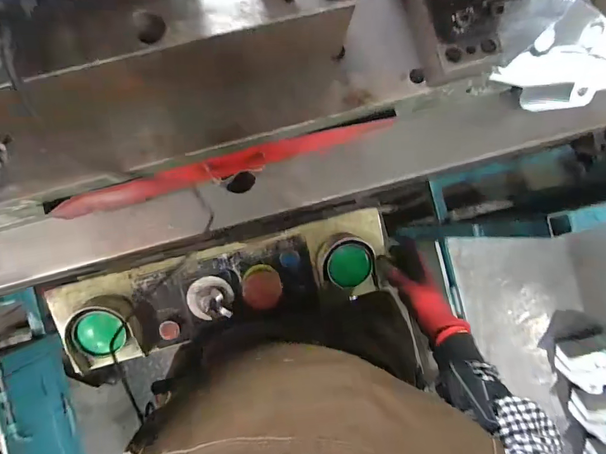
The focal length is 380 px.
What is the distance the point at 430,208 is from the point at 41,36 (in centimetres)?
92.3

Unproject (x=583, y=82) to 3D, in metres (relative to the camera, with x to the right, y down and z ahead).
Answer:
(0.382, -0.196, 0.518)

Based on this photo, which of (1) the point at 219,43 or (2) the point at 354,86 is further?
(2) the point at 354,86

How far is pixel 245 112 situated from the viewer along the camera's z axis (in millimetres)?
439

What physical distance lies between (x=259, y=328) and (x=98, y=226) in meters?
0.298

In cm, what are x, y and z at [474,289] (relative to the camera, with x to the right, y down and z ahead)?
(47.1, 17.1, 104.9)

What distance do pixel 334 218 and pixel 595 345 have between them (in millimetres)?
911

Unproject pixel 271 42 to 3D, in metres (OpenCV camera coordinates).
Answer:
(-0.034, -0.196, 0.405)

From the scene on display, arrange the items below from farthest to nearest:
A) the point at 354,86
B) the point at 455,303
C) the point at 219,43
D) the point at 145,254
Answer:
the point at 455,303, the point at 145,254, the point at 354,86, the point at 219,43

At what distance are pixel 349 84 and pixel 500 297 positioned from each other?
35.71 inches

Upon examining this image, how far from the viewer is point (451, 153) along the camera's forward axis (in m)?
0.663

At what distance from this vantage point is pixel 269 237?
58.0cm

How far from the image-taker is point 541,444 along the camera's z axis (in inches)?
14.52

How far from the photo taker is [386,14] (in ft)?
1.487

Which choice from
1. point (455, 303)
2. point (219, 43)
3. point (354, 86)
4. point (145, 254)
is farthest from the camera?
point (455, 303)

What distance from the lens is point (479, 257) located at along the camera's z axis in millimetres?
1054

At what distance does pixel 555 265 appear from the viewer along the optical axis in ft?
3.433

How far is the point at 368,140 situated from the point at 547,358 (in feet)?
2.947

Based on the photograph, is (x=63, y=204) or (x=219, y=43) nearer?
(x=219, y=43)

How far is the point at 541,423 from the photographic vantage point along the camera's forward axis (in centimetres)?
40.1

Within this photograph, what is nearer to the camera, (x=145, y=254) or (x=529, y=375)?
(x=145, y=254)

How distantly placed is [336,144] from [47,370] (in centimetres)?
86.5

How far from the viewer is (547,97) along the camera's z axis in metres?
0.555
